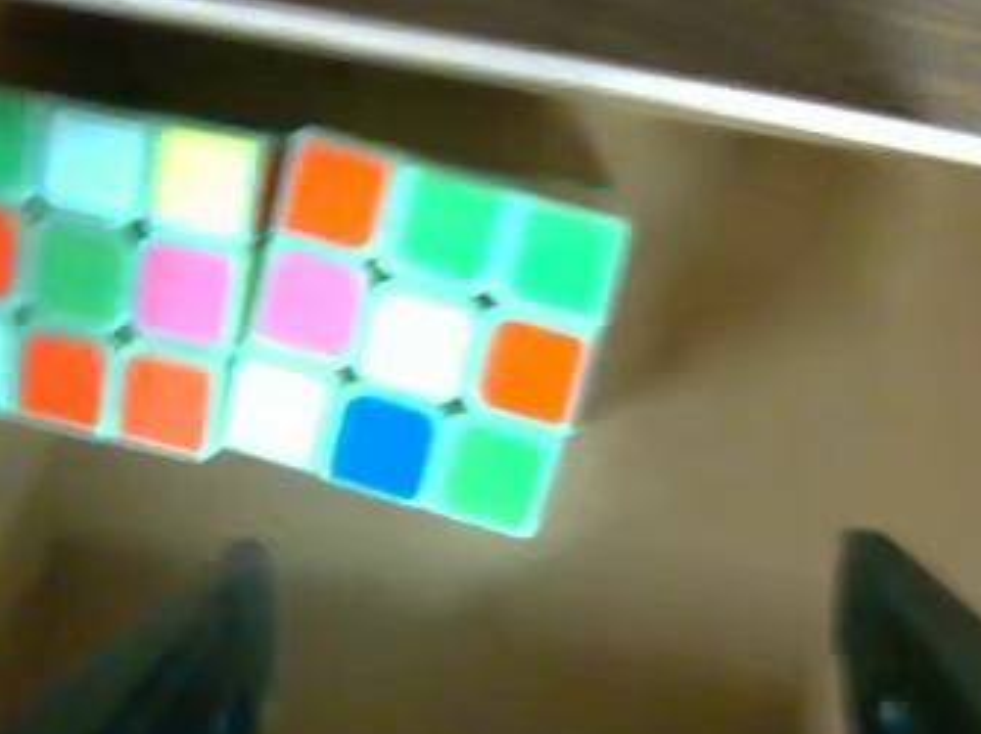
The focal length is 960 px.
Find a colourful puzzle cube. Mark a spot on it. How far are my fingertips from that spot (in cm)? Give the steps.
Where the fingertips would meet: at (527, 591), depth ≈ 9.5 cm
Colourful puzzle cube: at (98, 201), depth ≈ 15.7 cm
Forward = object depth - fingertip depth = 15.7 - 9.5 = 6.2 cm
Right of the fingertips ≈ -7.1 cm
Down from the fingertips ≈ -4.1 cm
Straight-line distance = sqrt(forward^2 + right^2 + down^2) = sqrt(6.2^2 + (-7.1)^2 + (-4.1)^2) = 10.3 cm
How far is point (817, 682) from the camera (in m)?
0.219
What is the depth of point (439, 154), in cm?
21.0
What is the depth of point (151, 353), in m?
0.160
